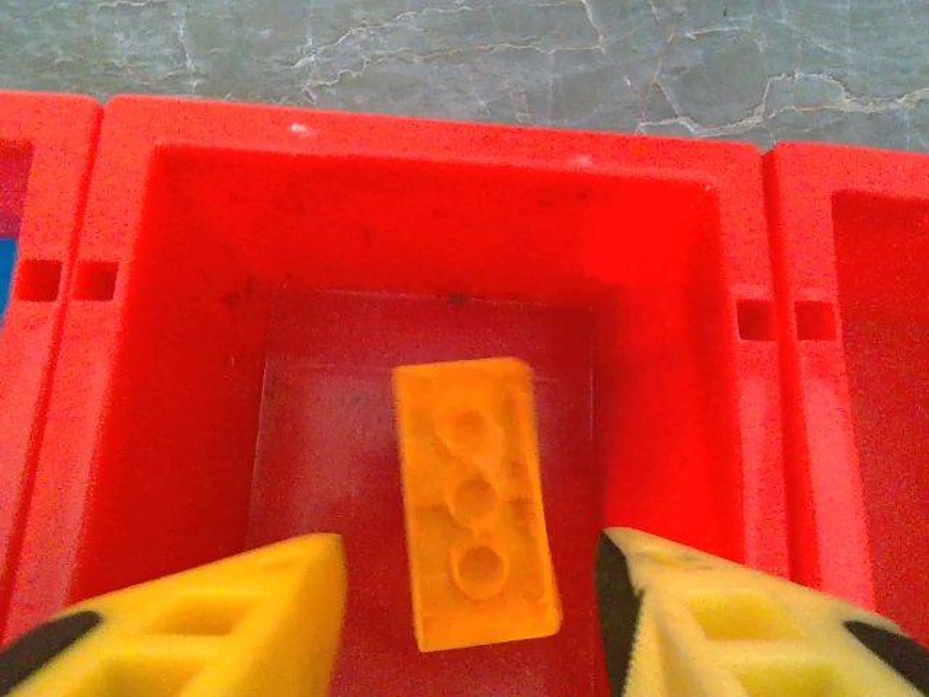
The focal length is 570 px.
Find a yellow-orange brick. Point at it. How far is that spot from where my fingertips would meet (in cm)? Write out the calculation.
Where the fingertips would meet: at (464, 561), depth ≈ 9.4 cm
Yellow-orange brick: at (476, 501), depth ≈ 11.8 cm
Ahead = object depth − fingertip depth = 11.8 − 9.4 = 2.4 cm
Right of the fingertips ≈ 0.3 cm
Down from the fingertips ≈ -0.3 cm
Total distance = √(ahead² + right² + down²) = √(2.4² + 0.3² + (-0.3)²) = 2.4 cm
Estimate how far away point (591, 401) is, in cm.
17.0
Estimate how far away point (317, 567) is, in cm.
8.5
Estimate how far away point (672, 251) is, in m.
0.118
